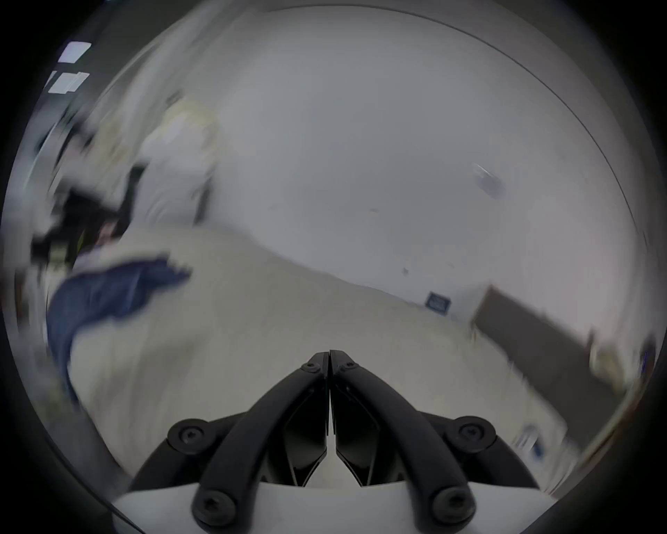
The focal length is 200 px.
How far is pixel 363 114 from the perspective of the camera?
41.06 inches

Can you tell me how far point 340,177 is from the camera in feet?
3.80

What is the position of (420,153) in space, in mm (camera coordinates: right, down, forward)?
(548, -720, 1033)

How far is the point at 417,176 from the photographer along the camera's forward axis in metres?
1.07

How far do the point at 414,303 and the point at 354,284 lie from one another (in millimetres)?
382

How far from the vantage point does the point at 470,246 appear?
1.08m

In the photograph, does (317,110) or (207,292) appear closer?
(207,292)

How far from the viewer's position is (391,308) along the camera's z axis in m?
0.94

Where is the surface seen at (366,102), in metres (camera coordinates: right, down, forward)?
(0.219, -1.116, 1.016)

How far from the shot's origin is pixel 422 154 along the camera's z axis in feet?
3.39

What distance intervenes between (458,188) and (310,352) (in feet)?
4.08

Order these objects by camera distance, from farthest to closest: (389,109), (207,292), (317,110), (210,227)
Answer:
1. (210,227)
2. (317,110)
3. (389,109)
4. (207,292)

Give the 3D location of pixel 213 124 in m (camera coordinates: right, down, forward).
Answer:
(-1.068, -1.264, 1.235)

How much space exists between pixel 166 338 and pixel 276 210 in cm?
109.1

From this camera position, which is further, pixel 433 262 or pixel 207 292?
pixel 433 262

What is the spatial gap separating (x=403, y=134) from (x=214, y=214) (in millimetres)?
1496

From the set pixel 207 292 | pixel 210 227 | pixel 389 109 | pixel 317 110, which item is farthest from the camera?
pixel 210 227

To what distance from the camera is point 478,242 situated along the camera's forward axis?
1.07 m

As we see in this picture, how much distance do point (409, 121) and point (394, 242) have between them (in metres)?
0.82

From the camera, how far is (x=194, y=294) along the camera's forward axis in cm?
51.5

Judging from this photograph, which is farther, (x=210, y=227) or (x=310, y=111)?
(x=210, y=227)

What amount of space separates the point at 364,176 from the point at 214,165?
3.969 feet

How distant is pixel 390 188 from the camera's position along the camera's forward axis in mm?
1117
